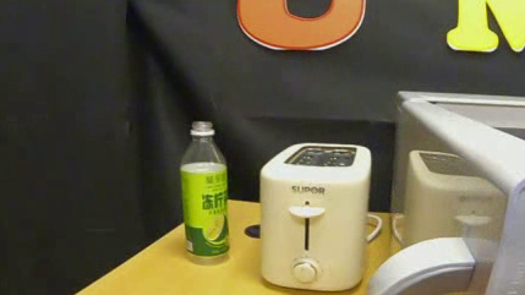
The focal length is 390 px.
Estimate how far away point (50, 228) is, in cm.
62.2
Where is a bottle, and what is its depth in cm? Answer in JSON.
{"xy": [203, 169], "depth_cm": 45.9}
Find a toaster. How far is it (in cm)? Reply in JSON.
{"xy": [317, 171], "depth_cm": 42.2}
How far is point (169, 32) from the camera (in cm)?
77.1
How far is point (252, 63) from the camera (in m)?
0.79
